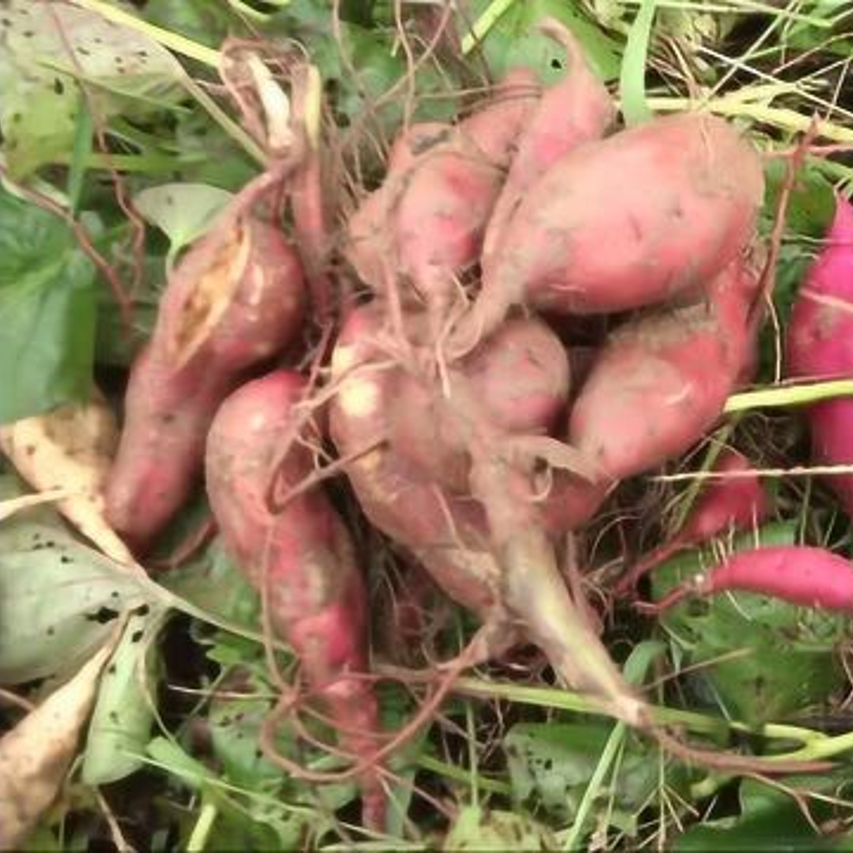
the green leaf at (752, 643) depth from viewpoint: 93.7cm
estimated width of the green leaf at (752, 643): 7.9cm
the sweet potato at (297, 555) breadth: 4.5cm
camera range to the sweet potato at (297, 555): 89.7cm
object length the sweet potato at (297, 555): 18.1cm
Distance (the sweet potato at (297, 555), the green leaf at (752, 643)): 18.9cm
